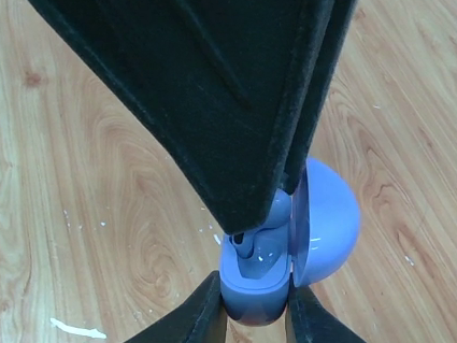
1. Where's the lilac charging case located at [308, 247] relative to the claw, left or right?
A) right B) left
A
